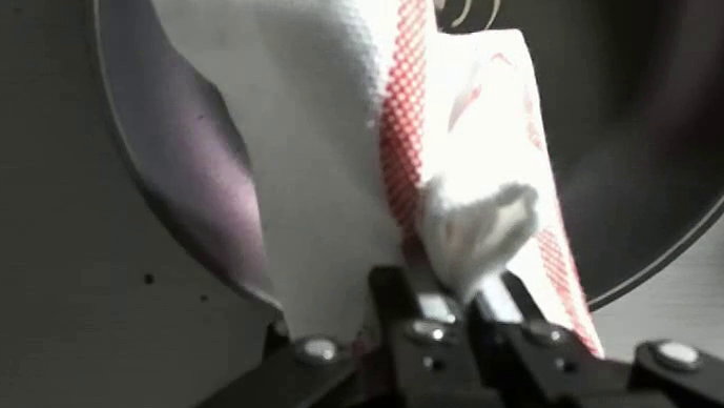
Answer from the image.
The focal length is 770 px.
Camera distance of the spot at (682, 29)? About 37.1 cm
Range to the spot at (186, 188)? About 34.8 cm
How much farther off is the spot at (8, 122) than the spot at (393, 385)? About 24.9 cm
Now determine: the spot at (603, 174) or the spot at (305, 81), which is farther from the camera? The spot at (603, 174)
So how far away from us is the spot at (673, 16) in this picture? About 37.3 cm
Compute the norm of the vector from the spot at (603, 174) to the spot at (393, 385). About 30.2 cm
